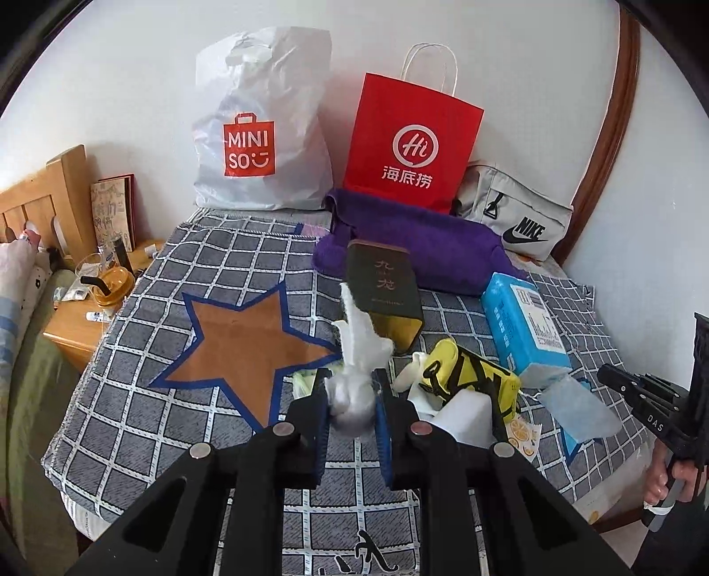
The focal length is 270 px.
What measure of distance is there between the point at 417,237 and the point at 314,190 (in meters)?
0.202

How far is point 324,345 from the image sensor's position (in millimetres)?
281

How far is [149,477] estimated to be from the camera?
14.2 centimetres

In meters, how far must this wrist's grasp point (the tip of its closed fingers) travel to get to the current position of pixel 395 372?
0.155

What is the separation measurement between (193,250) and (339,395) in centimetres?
34.0

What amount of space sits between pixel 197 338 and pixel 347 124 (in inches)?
19.42

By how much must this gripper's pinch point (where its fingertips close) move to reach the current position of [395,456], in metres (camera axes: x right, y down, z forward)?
(0.013, 0.008, -0.060)

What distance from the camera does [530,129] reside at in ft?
1.531

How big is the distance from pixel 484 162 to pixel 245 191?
477 millimetres

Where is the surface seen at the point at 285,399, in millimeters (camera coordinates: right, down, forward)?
(-59, 82, 230)

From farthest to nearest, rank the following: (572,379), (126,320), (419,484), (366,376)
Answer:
(572,379)
(126,320)
(366,376)
(419,484)

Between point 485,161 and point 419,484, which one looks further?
point 485,161

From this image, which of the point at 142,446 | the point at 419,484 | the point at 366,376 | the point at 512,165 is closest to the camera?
the point at 419,484

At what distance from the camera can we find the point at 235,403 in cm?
21.6

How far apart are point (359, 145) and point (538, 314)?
404 mm

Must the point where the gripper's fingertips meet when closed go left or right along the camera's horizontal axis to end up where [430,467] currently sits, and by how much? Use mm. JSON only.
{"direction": "right", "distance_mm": 22}

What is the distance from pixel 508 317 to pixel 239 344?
321 millimetres

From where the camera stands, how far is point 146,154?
1.491ft

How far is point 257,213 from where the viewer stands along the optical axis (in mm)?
438

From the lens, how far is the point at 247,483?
0.053 meters

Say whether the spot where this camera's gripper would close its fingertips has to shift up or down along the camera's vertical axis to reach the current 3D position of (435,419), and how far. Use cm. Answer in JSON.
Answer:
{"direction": "down", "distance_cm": 4.7}

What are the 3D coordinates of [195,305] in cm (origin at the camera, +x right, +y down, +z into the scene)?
(-17.8, -0.4, 27.7)

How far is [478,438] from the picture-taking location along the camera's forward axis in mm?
174

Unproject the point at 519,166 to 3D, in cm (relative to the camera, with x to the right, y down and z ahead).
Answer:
(44.7, -37.5, 54.7)

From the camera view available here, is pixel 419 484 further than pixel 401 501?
No

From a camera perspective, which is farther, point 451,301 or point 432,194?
point 432,194

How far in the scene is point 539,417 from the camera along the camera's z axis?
257 millimetres
